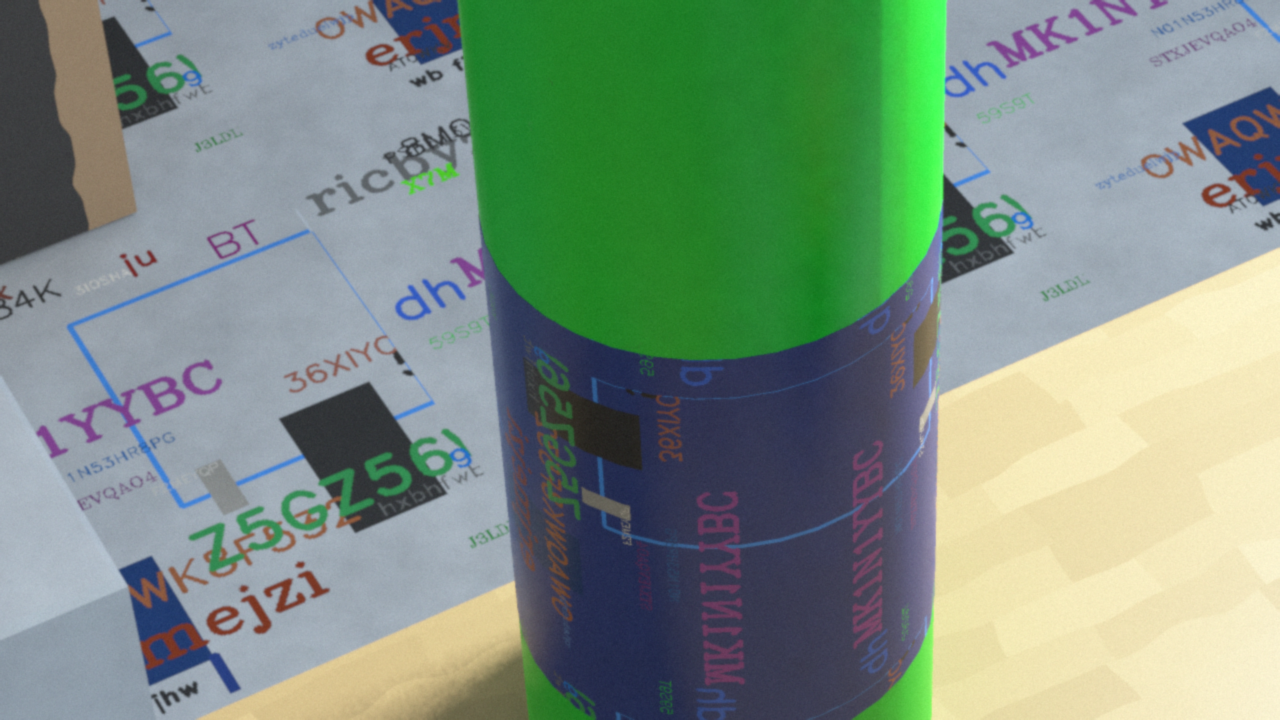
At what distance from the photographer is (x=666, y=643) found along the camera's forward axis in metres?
0.76

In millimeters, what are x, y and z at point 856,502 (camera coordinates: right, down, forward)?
(42, 27, 745)

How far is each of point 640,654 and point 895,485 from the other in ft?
0.20

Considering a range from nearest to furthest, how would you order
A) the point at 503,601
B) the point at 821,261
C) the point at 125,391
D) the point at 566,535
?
1. the point at 821,261
2. the point at 566,535
3. the point at 503,601
4. the point at 125,391

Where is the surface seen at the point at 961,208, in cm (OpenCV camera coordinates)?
(18.8, -8.9, 226.2)

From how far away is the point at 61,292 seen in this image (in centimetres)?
224.5

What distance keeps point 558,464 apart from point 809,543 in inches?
2.00

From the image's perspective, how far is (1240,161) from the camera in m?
2.28

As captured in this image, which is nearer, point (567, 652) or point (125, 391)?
point (567, 652)

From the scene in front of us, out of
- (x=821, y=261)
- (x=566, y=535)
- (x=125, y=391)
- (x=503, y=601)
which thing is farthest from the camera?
(x=125, y=391)

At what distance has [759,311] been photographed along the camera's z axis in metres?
0.70

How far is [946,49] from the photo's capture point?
2.36 meters

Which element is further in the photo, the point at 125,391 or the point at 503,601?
the point at 125,391

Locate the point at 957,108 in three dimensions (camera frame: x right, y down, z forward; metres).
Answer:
(0.191, -0.151, 2.322)

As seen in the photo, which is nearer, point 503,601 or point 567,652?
point 567,652

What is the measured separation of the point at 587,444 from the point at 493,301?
0.03 meters

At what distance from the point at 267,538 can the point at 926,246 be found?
1.41 metres

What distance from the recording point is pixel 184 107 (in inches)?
92.58

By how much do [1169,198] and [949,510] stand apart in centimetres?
140.4

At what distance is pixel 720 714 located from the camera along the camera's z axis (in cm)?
77.7

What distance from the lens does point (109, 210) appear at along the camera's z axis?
227.2 cm

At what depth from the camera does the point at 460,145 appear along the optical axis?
7.604 feet

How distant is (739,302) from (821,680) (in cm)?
11.3
